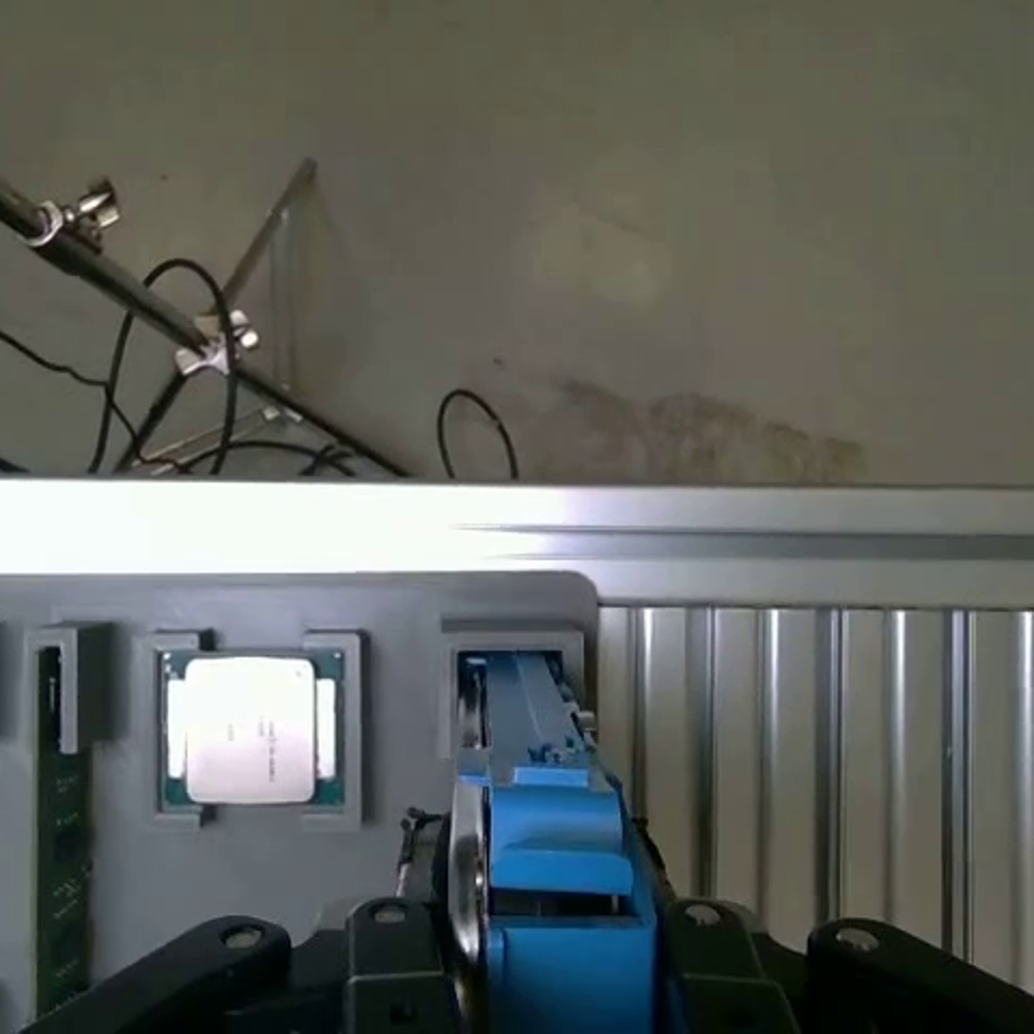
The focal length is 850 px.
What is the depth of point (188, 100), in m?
1.140
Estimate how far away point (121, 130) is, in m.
1.140
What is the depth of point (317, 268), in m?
1.121
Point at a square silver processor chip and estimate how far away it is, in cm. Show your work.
Pixel: (246, 711)
Edge pixels: (169, 730), (315, 730)
Size in the image = 315 - 169 = 146 px
True size ≈ 4.3 cm
Distance = focal length · true size / size in the image = 850 · 4.3 / 146 = 25.0 cm
